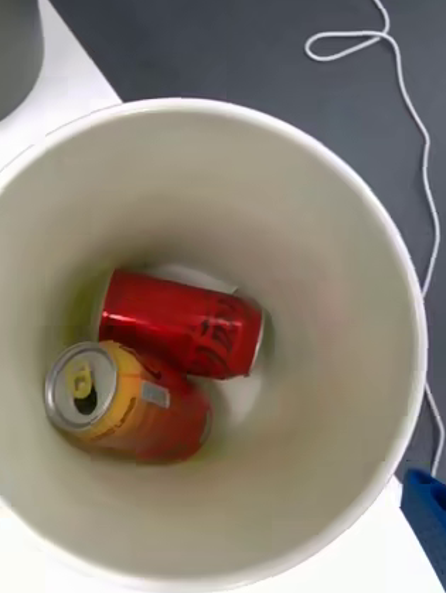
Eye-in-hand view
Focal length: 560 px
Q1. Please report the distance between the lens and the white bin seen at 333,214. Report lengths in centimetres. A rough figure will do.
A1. That's 26 cm.

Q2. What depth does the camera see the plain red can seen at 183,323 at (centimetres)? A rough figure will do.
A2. Depth: 38 cm.

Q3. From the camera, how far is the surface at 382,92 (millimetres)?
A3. Maybe 820 mm.

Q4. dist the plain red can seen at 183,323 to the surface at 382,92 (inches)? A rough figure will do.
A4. It comes to 23 in.

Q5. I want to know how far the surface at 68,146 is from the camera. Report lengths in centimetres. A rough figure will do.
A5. Looks like 23 cm.

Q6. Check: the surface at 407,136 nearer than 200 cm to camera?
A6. Yes.

